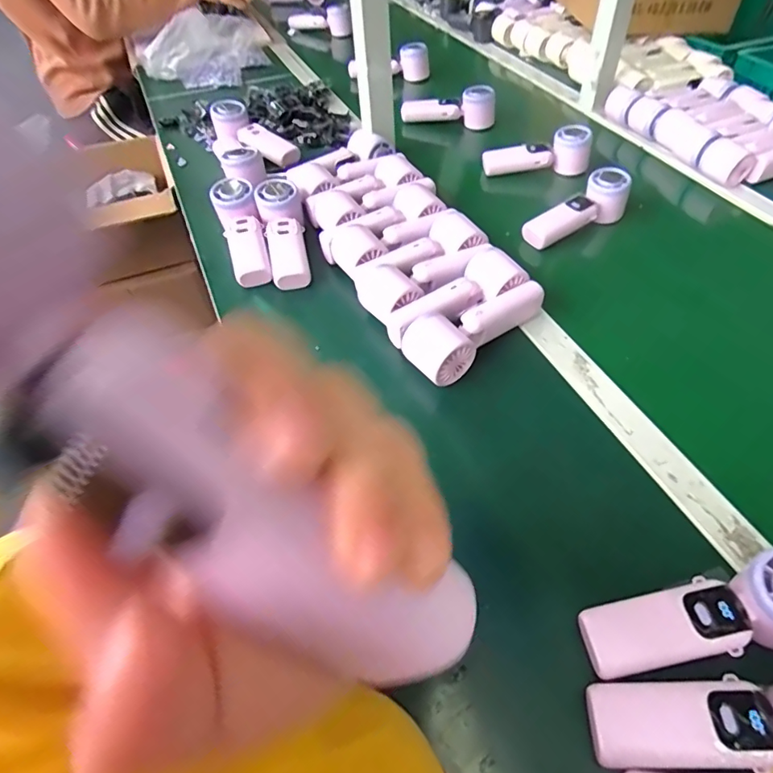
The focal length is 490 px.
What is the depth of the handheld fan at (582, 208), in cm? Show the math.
Edge pixels: (534, 248), (630, 174)
Real size ≈ 16.5 cm
Size in pixels = √((630 - 534)² + (248 - 174)²) = 121 px
Distance from the camera = focal length · real size / size in pixels = 490 · 16.5 / 121 = 66.8 cm
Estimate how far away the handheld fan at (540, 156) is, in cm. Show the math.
Edge pixels: (482, 152), (590, 152)
Real size ≈ 16.9 cm
Size in pixels = 590 - 482 = 108 px
Distance from the camera = focal length · real size / size in pixels = 490 · 16.9 / 108 = 76.7 cm
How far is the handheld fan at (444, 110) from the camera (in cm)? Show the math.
Edge pixels: (400, 108), (494, 107)
Real size ≈ 17.2 cm
Size in pixels = √((494 - 400)² + (108 - 107)²) = 94 px
Distance from the camera = focal length · real size / size in pixels = 490 · 17.2 / 94 = 89.7 cm
